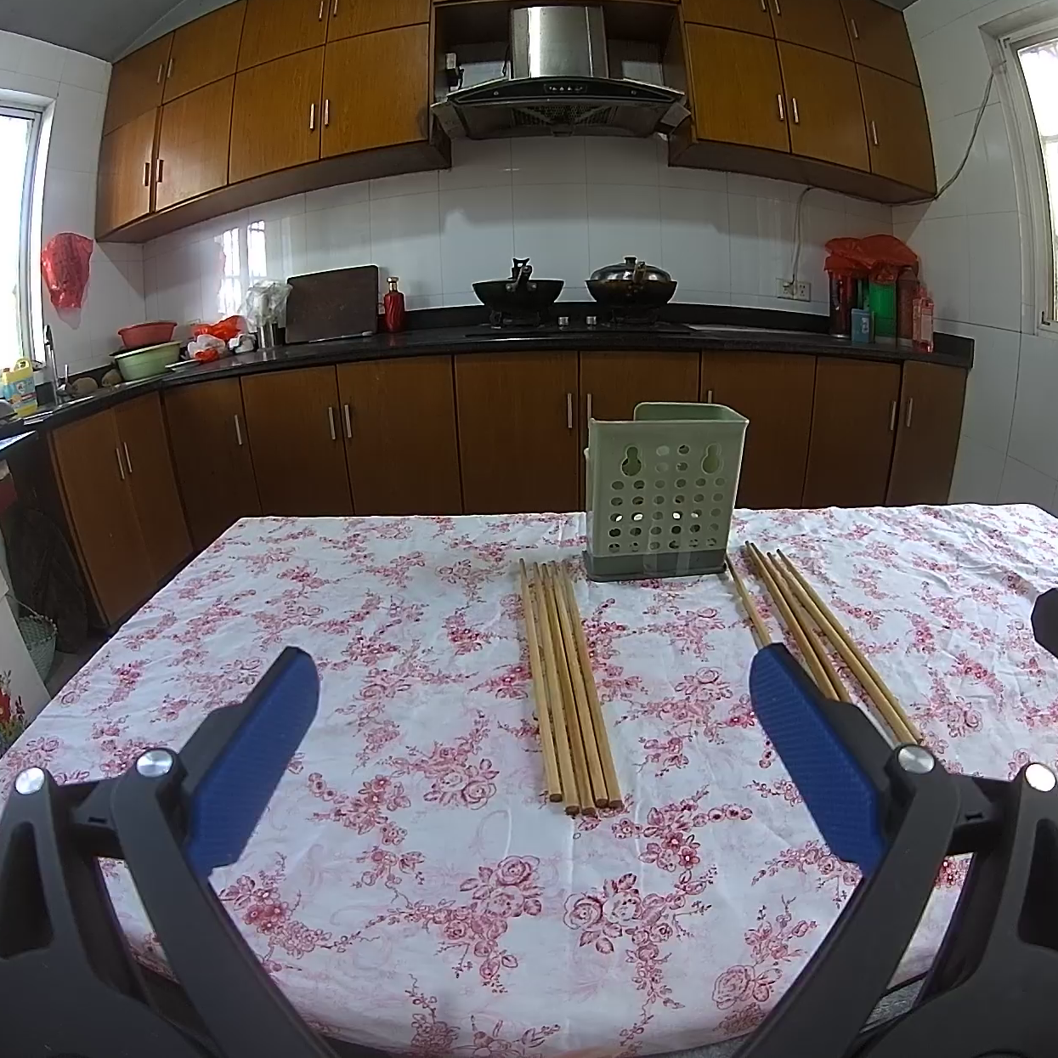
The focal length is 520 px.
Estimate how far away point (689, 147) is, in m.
1.501
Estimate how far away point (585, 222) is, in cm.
184.8
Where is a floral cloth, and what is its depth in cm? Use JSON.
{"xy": [423, 906], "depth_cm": 17.7}
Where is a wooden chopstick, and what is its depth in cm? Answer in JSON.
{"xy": [532, 634], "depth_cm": 37.3}
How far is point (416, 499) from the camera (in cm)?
167.6
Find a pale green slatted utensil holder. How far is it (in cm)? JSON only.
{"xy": [664, 469], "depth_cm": 41.3}
